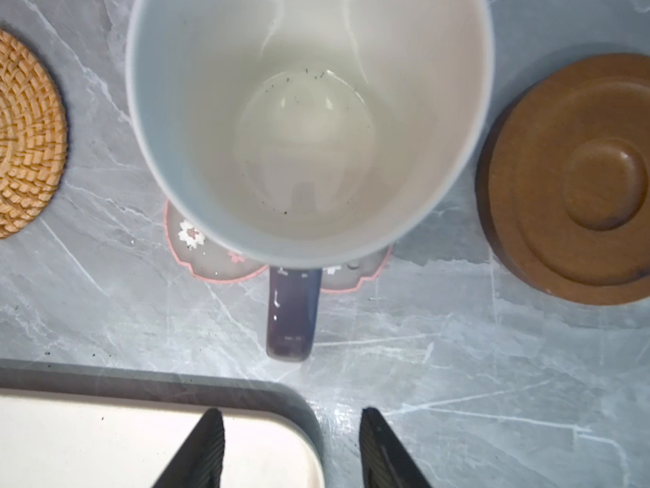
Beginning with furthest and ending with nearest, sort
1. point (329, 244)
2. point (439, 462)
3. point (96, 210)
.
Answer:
point (439, 462)
point (96, 210)
point (329, 244)

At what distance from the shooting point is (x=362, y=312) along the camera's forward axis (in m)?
0.17

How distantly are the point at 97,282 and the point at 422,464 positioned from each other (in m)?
0.20

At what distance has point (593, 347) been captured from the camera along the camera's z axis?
0.18 meters

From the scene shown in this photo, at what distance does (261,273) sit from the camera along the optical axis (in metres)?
0.17

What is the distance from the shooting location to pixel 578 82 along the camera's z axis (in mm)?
160

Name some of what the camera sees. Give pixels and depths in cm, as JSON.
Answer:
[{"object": "lavender cup", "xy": [304, 108], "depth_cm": 15.9}, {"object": "pink flower coaster", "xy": [212, 263], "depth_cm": 16.2}]

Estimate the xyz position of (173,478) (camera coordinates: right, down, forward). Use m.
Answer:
(-0.033, 0.047, 0.064)

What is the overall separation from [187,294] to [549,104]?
199 mm

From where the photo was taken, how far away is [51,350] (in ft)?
0.53

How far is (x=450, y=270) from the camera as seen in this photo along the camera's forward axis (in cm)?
17.3

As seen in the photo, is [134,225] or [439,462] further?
[439,462]

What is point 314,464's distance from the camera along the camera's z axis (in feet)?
0.53

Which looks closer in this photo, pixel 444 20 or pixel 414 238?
pixel 444 20

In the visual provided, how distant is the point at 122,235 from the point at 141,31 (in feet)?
0.39

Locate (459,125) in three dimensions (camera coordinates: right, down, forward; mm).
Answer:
(33, -27, 82)

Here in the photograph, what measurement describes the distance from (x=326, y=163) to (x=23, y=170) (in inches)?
6.21

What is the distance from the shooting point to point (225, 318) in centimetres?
16.6
